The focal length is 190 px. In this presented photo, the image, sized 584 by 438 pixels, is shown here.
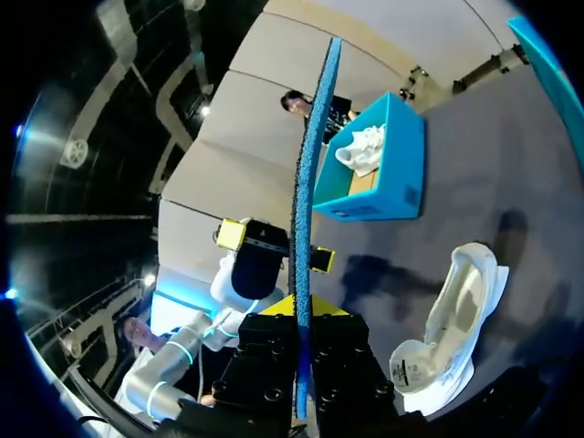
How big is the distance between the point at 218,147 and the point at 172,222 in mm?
845

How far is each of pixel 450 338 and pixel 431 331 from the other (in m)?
0.07

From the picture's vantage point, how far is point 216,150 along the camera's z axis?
1647 millimetres

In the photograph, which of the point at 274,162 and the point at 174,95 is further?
the point at 174,95

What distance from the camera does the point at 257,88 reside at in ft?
5.04

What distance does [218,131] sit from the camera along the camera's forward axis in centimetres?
162.5

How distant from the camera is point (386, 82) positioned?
1593 mm

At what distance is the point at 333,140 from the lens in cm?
69.3

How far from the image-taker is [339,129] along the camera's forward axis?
4.934 feet

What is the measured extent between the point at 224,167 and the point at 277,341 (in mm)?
1804

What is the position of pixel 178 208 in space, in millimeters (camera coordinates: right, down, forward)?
(-1064, -135, 1369)

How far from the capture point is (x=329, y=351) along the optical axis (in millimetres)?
66

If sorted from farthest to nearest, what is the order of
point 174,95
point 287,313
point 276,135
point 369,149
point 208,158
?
point 174,95 > point 276,135 > point 208,158 > point 369,149 > point 287,313

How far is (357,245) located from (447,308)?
15.23 inches

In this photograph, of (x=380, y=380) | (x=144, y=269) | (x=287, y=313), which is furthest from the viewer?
(x=144, y=269)

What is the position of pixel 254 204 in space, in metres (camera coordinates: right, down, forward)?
(-0.436, -0.170, 1.621)

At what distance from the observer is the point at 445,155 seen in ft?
1.10

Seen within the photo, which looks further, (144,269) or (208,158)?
(144,269)

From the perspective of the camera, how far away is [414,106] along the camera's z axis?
1505mm

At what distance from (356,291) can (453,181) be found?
1.273 feet

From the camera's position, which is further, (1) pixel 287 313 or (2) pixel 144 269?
(2) pixel 144 269

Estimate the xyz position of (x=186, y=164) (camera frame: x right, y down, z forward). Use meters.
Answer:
(-1.087, -0.552, 1.472)

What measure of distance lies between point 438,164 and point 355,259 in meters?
0.36
